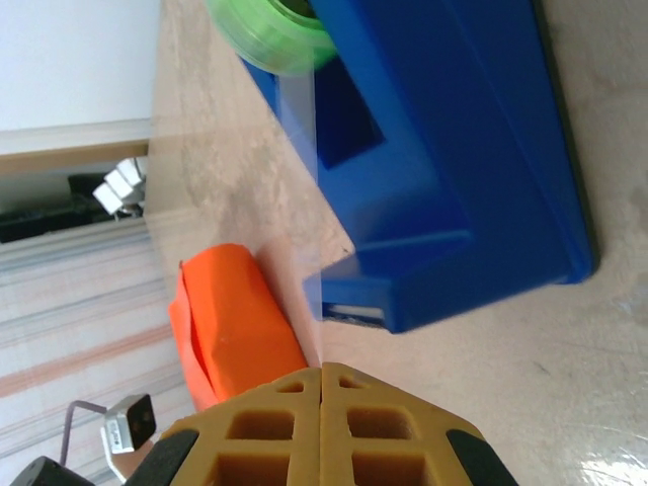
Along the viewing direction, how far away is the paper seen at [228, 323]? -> approx. 28.0 cm
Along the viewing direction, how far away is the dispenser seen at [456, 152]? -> approx. 9.0 cm
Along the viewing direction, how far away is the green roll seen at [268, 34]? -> approx. 9.4 cm
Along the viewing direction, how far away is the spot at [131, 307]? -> approx. 86.5 cm
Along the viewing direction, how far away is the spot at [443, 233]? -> approx. 9.8 cm
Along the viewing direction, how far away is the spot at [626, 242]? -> approx. 10.4 cm
